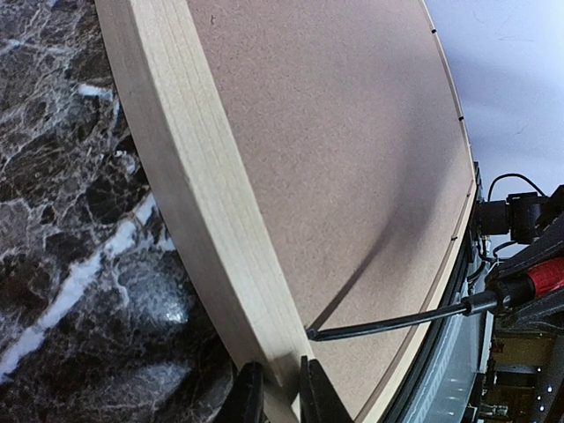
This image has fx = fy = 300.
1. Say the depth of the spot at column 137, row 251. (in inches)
3.3 inches
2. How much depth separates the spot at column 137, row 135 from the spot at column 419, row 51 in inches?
7.4 inches
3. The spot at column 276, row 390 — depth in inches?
3.6 inches
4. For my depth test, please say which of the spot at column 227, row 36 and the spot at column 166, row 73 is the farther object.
the spot at column 227, row 36
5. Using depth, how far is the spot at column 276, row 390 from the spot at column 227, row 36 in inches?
5.0 inches
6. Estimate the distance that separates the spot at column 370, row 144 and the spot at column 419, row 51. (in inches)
7.9 inches
